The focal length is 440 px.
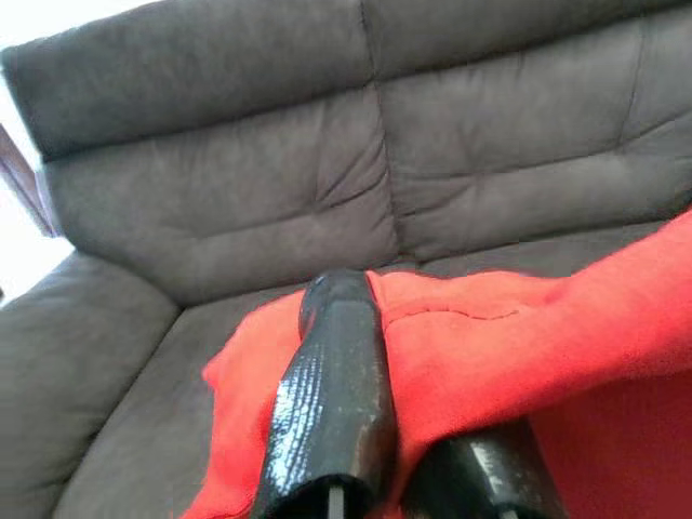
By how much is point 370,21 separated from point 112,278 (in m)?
0.646

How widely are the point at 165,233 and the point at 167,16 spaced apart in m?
0.366

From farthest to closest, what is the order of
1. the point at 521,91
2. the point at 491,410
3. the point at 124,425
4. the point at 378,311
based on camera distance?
the point at 521,91, the point at 124,425, the point at 378,311, the point at 491,410

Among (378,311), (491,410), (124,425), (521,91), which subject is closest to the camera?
(491,410)

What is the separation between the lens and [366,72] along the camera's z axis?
75.9 centimetres

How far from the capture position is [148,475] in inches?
20.20

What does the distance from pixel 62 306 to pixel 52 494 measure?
0.309 metres

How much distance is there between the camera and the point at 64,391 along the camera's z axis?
603 millimetres

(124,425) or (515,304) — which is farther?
(124,425)

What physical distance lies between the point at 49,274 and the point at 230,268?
0.362m

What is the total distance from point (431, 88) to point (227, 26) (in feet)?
1.147

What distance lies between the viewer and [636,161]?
72.1 cm

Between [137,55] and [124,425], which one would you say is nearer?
[124,425]

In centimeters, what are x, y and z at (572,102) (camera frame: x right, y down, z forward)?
(36.2, -25.3, 71.2)

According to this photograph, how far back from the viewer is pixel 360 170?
0.790 metres

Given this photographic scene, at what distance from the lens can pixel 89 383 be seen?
0.635 m

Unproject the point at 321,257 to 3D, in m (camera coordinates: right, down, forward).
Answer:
(-0.051, -0.001, 0.808)

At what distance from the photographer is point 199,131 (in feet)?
2.603

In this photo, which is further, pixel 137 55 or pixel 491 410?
pixel 137 55

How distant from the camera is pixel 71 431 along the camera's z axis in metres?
0.582

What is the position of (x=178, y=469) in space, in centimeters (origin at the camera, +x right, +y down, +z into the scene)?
(-19.7, 24.4, 50.7)

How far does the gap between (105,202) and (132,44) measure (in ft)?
0.929

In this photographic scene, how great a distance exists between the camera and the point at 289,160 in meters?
0.785
